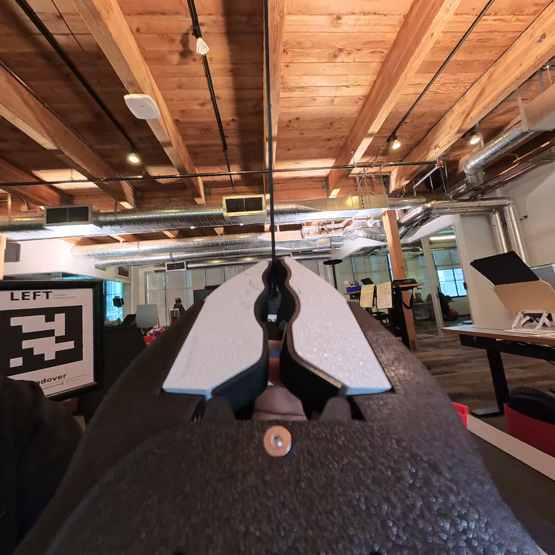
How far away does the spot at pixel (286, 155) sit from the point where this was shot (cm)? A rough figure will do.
Depth: 378 centimetres.

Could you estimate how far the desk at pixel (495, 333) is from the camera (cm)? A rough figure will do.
About 162 centimetres from the camera.

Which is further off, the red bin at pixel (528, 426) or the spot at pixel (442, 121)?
The spot at pixel (442, 121) is further away.

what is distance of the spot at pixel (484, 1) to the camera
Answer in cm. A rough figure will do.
Depth: 201 centimetres.

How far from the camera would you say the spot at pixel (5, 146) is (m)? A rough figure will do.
It's about 2.97 metres away.

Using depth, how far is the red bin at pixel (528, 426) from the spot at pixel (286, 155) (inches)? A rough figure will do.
About 156 inches apart.

